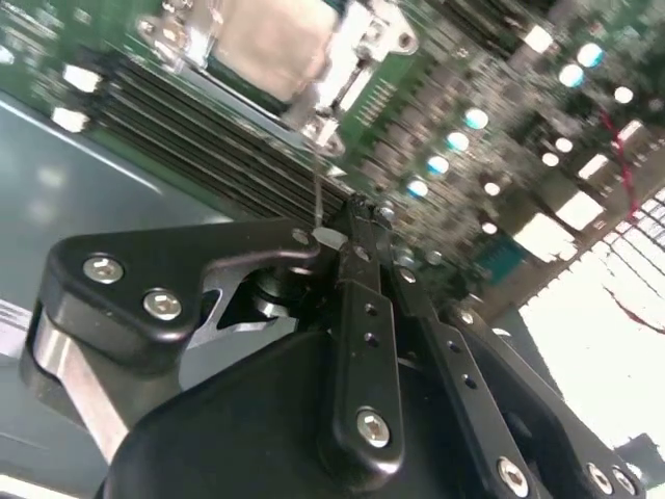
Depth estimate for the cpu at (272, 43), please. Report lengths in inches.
Roughly 6.6 in

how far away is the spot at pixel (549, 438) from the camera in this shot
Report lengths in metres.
Roughly 0.086 m

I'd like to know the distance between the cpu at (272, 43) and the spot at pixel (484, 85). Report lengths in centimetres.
Roughly 9.4 cm

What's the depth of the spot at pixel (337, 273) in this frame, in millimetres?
Roughly 109 mm

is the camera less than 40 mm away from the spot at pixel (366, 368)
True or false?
False

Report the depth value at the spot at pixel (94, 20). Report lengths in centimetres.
Roughly 17.3 cm

